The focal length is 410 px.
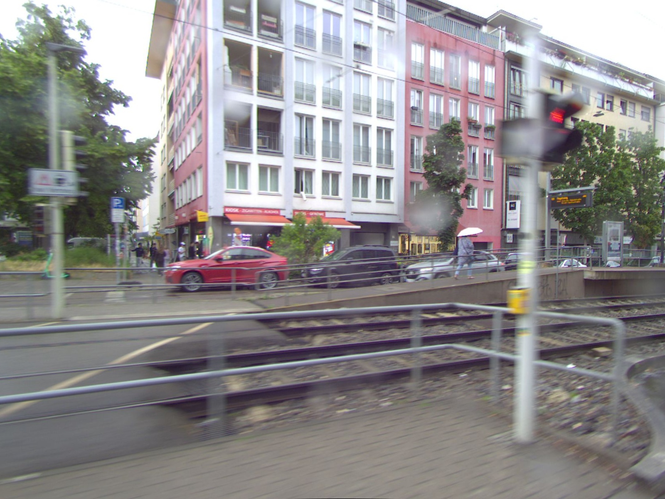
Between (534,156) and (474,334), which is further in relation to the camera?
(474,334)

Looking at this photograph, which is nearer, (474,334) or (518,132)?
(518,132)

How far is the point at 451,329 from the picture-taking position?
8438 mm

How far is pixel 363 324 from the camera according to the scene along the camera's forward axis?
8.73 metres

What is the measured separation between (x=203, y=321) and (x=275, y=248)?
11.7 meters

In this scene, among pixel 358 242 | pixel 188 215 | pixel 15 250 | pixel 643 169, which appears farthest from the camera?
pixel 643 169

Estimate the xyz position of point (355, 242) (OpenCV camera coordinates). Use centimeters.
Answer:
(163, -48, 2825)

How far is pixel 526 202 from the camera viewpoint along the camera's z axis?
3.18 m

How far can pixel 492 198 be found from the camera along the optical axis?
100ft

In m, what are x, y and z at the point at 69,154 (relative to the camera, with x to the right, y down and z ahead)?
(-12.75, -4.40, 20.32)

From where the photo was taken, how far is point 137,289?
14.1 meters

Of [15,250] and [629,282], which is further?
[15,250]

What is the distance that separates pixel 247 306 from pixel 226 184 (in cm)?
1262

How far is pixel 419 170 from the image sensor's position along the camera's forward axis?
2724 centimetres

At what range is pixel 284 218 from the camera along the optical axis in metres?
20.9

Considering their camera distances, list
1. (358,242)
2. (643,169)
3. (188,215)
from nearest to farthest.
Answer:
(188,215), (358,242), (643,169)

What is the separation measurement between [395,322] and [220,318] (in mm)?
3693

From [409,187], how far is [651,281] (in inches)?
563

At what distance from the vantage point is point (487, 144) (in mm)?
3198

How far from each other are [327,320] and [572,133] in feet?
22.9

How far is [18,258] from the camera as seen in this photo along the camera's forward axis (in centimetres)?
1943

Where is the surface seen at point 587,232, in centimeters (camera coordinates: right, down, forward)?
(1890, -123, 2973)

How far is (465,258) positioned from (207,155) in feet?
45.7
